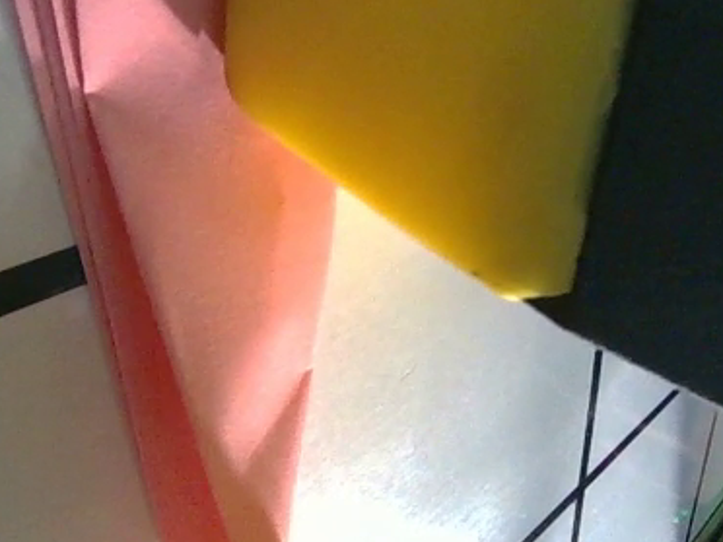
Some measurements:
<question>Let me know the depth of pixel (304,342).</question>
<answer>I'd estimate 0.096 m.</answer>
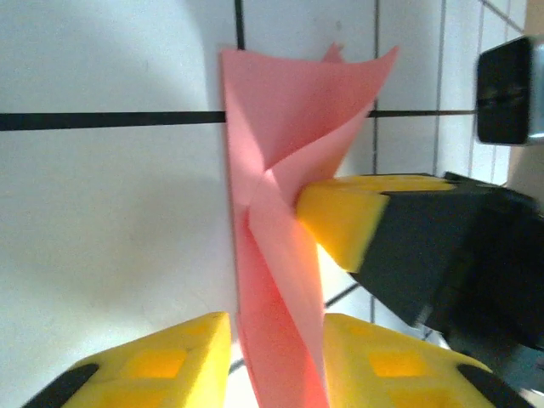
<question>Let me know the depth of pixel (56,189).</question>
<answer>I'd estimate 0.086 m.</answer>
